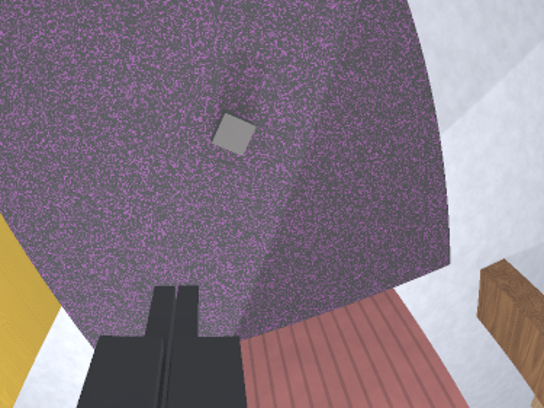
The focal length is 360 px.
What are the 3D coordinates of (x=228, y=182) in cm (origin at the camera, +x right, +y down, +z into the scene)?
(-4.4, -2.3, 37.3)

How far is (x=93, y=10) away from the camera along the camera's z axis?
11.29 inches

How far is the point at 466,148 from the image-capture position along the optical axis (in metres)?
1.191

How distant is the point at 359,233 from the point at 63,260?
1.149 feet

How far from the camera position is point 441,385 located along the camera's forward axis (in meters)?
0.546

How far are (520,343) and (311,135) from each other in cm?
137.5

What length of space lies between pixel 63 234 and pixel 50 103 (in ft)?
0.488

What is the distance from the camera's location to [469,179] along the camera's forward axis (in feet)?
4.060

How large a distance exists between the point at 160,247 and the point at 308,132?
0.202 meters

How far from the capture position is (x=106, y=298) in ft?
1.310

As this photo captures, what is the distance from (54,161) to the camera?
1.086 feet

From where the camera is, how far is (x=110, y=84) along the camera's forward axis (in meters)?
0.316

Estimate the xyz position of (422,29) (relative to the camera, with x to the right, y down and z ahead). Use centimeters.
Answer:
(49.5, -55.9, 101.9)

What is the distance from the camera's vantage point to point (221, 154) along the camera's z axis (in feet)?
1.186
